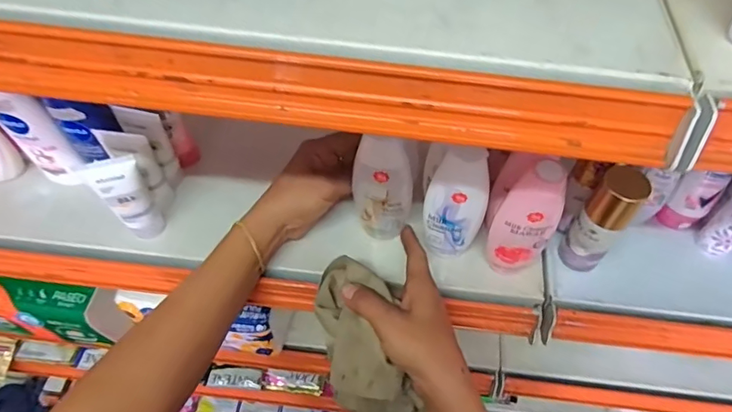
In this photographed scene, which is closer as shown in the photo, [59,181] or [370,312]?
[370,312]

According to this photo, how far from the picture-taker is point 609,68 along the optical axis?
21.0 cm

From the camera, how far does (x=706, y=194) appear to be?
40.4 cm

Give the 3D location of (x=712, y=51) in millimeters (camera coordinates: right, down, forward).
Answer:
(171, -76, 221)

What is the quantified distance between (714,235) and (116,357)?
0.508 metres

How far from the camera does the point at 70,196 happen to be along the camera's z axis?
1.617ft

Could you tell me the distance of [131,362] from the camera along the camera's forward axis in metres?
0.347

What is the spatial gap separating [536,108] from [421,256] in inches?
8.29

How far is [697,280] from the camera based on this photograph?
0.413m

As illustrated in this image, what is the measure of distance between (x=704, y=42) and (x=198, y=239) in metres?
0.454

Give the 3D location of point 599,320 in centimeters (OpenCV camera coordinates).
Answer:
(20.8, 10.2, 40.5)

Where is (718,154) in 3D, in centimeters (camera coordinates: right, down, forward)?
(17.6, -2.6, 22.3)

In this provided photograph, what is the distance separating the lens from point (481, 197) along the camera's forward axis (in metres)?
0.367

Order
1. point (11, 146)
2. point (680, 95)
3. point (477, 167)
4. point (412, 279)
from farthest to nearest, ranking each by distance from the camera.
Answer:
point (11, 146) → point (412, 279) → point (477, 167) → point (680, 95)

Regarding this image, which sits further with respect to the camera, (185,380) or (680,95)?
(185,380)

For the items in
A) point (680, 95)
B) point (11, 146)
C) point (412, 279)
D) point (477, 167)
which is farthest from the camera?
point (11, 146)

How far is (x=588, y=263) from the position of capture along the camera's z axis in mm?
415

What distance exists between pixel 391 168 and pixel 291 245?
14.2 cm

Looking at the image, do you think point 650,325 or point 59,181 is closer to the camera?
point 650,325

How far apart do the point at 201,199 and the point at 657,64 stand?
16.68 inches

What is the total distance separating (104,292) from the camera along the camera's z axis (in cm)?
54.0

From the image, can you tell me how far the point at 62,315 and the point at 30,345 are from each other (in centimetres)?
37.8

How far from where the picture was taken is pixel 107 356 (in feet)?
1.152
